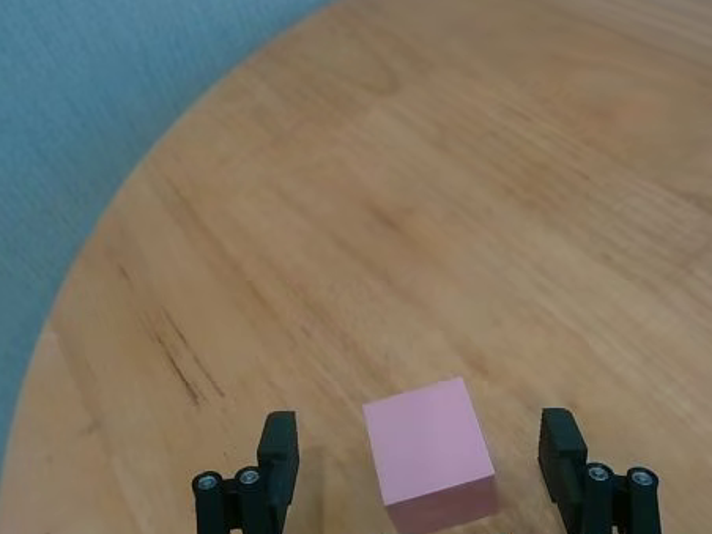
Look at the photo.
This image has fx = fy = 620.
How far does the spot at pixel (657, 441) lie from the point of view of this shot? ~7.2 inches.
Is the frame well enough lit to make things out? Yes, soft and fairly even light
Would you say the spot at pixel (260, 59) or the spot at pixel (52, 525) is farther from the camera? The spot at pixel (260, 59).
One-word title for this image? Cube
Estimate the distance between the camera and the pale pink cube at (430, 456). ~6.4 inches.
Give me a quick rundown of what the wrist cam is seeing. A pink cube sits on a light wooden surface with a curved edge, between two black gripper fingers. Beyond the edge, at the upper left, is a plain blue textured area. Nothing else is on the visible part of the wood.
